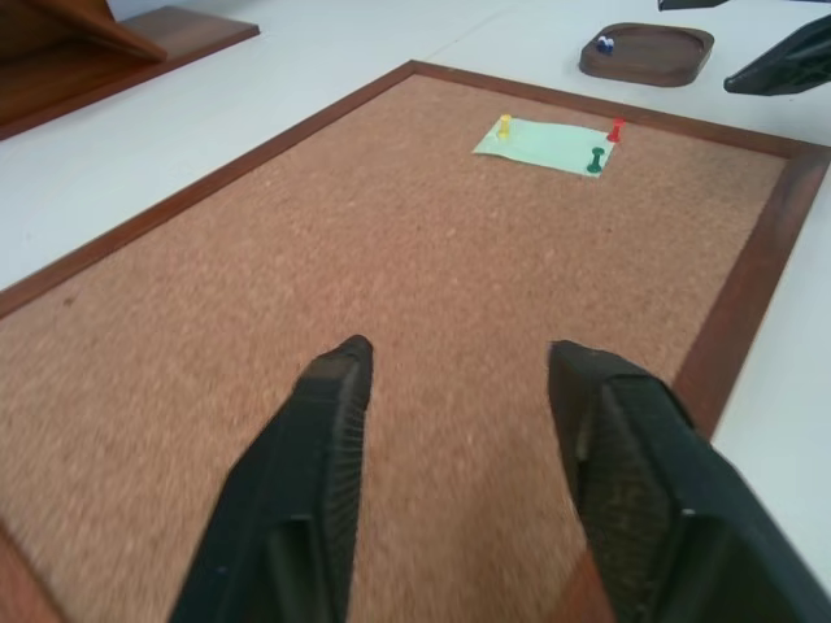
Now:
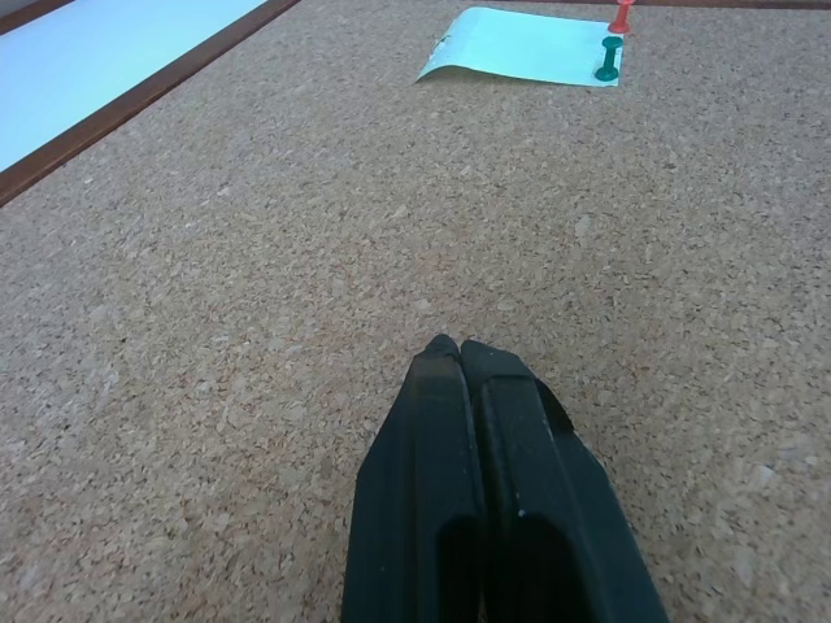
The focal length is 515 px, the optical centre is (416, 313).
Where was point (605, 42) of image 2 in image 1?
[594, 150]
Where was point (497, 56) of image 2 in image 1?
[530, 145]
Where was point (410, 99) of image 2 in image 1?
[470, 164]
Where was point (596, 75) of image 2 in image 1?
[587, 169]
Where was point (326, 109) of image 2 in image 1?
[417, 162]
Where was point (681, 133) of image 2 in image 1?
[623, 212]
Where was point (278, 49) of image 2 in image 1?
[390, 114]
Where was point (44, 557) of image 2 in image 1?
[262, 359]
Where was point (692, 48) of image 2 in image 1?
[652, 160]
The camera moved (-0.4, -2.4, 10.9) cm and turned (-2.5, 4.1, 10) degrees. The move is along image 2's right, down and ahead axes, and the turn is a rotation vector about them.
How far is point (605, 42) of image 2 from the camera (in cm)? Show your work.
Same point in image 1: (594, 150)
Lens distortion: small
With the camera's turn undone = (594, 150) rotated by (2.5, -4.1, -10) degrees = (524, 103)
Shift in x = 524 - 605 = -81 px
Pixels from centre = 524 - 416 = 108 px
Depth = (focal length * move right - pixels from centre * move ahead) / shift = (515 * (-0.4) - 108 * 10.9) / (-81) = (-206 - 1177.2) / (-81) = -1383.2 / (-81) = 17.1 cm
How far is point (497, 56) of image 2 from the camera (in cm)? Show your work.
Same point in image 1: (530, 145)
Lens distortion: small
With the camera's turn undone = (530, 145) rotated by (2.5, -4.1, -10) degrees = (461, 108)
Shift in y = 108 - 56 = 52 px
Pixels from centre = 108 - 313 = -205 px
Depth = (focal length * move down - pixels from centre * move ahead) / shift = (515 * (-2.4) - (-205) * 10.9) / 52 = (-1236 - (-2234.5)) / 52 = 998.5 / 52 = 19.2 cm
